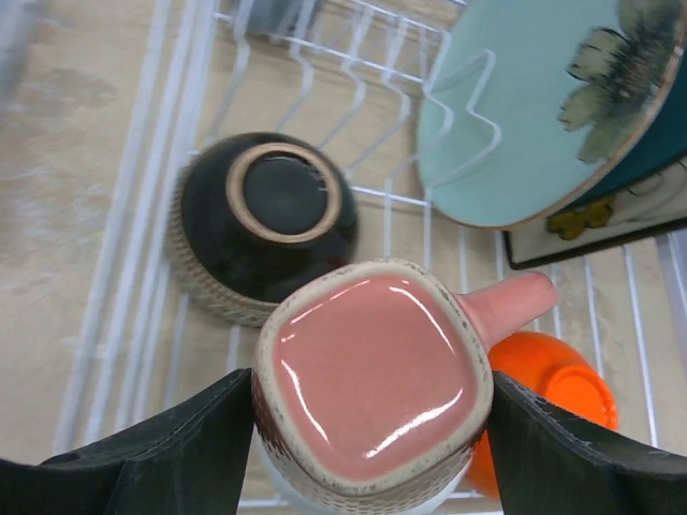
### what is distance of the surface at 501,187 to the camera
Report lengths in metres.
0.281

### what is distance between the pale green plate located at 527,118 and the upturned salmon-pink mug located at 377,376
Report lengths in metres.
0.234

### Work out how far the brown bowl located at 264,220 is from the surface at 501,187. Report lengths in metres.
0.150

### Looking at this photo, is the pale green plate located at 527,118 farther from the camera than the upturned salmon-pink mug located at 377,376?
Yes

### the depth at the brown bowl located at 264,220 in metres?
0.220

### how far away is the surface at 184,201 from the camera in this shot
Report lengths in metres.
0.234

